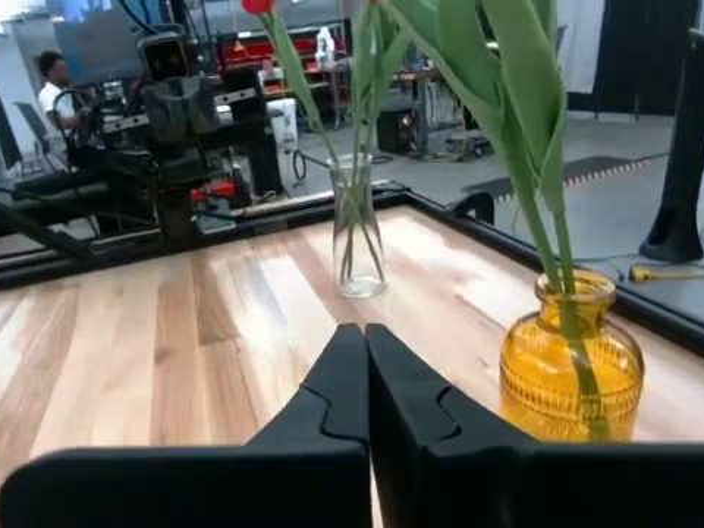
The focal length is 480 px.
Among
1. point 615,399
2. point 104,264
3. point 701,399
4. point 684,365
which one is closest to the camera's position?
point 615,399

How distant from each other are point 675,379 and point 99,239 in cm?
80.1

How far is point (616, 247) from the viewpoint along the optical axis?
269.0 cm

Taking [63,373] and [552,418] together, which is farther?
[63,373]

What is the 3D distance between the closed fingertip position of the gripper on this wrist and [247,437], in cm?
25.8

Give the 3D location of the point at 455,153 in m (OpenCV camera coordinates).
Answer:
(1.087, -1.178, 5.138)

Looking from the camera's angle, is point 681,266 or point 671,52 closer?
point 681,266

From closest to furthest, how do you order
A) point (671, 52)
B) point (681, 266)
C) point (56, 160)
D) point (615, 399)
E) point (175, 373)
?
point (615, 399) < point (175, 373) < point (56, 160) < point (681, 266) < point (671, 52)

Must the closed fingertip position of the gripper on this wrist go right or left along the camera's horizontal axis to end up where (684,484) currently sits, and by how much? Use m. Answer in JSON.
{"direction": "right", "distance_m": 0.022}

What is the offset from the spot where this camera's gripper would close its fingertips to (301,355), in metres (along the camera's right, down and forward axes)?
(-0.049, 0.063, 0.312)

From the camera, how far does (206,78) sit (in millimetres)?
509

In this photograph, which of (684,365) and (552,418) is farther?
(684,365)

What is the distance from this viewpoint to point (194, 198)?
0.711 metres

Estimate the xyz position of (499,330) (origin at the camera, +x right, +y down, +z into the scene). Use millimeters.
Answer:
(130, 59, 431)

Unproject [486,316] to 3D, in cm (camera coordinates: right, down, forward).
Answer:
(12.5, 4.9, 45.7)

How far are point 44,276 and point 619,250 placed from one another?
8.990ft

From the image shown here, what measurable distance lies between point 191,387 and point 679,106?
103.14 inches

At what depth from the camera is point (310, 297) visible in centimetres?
52.7

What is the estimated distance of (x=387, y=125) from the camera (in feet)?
17.763

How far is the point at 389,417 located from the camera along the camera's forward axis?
0.253 feet

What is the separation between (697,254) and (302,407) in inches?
118.56

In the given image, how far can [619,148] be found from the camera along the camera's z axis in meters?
4.589

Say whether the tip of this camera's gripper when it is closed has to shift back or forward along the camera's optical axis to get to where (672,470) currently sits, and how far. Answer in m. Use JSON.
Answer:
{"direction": "back", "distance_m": 0.073}

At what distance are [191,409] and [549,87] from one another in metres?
0.327

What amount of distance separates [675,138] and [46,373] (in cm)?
272.1

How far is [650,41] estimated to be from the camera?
5.065 metres

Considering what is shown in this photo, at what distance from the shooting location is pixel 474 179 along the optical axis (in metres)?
4.157
